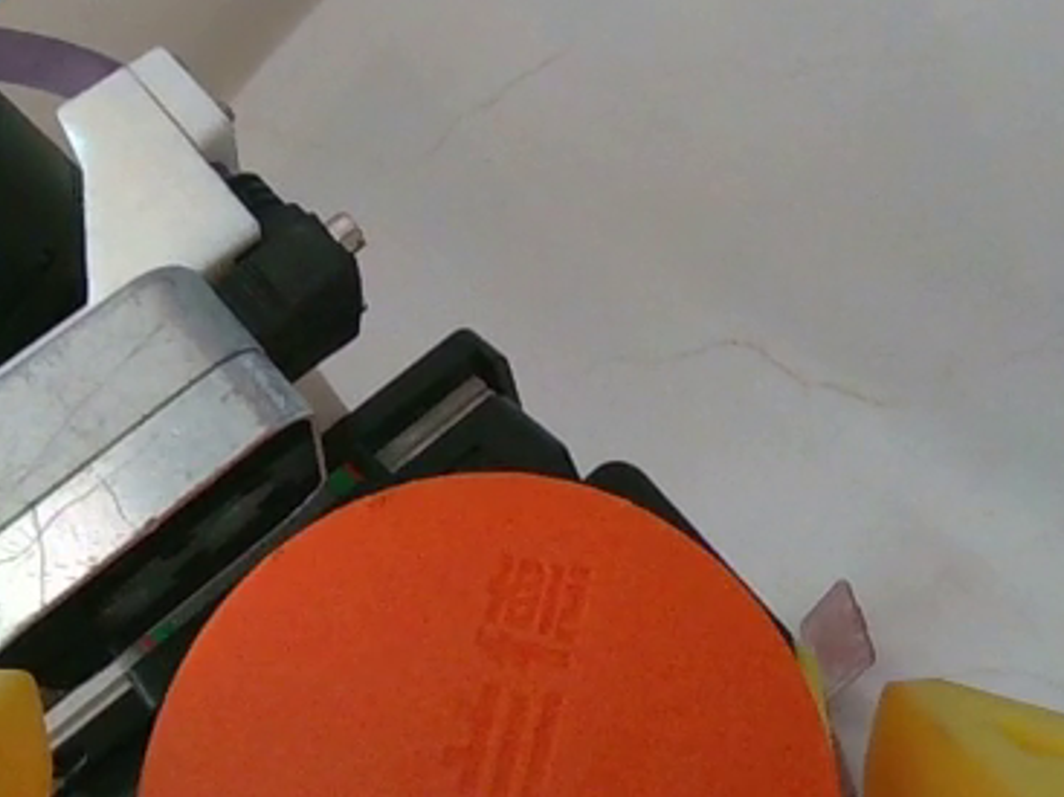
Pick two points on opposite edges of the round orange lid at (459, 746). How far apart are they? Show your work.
Actual size ~ 4.6 cm
Endpoints: (152, 746), (827, 746)
Size in the image = 827 - 152 = 675 px
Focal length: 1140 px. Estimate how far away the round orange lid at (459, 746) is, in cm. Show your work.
Distance from the camera = focal length * actual size / size in the image = 1140 * 4.6 / 675 = 7.8 cm
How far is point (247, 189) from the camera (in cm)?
14.1
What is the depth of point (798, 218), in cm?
48.5
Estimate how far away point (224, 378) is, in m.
0.12
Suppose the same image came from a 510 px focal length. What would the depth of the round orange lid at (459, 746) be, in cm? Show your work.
Distance from the camera = focal length * actual size / size in the image = 510 * 4.6 / 675 = 3.5 cm
